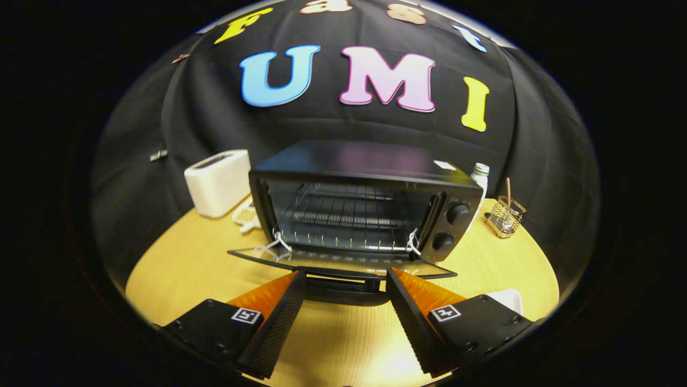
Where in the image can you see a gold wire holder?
(505,215)

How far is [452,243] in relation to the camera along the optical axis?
9.55 inches

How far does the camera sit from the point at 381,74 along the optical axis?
466mm

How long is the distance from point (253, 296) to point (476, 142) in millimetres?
896

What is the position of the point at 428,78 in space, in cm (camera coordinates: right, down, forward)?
(30.5, -53.5, 46.1)

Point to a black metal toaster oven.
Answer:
(365, 199)

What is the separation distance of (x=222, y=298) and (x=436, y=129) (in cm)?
86.2

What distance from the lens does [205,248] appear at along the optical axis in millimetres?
319

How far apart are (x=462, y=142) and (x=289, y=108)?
709 millimetres

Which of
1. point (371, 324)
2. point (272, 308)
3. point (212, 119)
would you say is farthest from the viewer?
point (212, 119)

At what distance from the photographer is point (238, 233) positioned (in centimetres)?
37.2

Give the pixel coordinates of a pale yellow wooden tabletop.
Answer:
(177,269)

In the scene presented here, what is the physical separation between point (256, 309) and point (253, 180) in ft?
0.650

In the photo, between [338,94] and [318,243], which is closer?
[318,243]

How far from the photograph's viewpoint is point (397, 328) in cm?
19.0

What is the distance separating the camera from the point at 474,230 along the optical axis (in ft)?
1.283

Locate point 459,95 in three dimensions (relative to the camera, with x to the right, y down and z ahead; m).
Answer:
(0.460, -0.499, 0.487)

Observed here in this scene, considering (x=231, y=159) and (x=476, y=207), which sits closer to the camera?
(x=476, y=207)

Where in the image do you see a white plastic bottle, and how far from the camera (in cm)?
(480, 180), 32.2 cm

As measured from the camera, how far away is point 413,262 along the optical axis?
30.8 cm

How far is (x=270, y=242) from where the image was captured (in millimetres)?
296

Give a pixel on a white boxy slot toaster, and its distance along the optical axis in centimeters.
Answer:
(217, 183), 36.5 centimeters
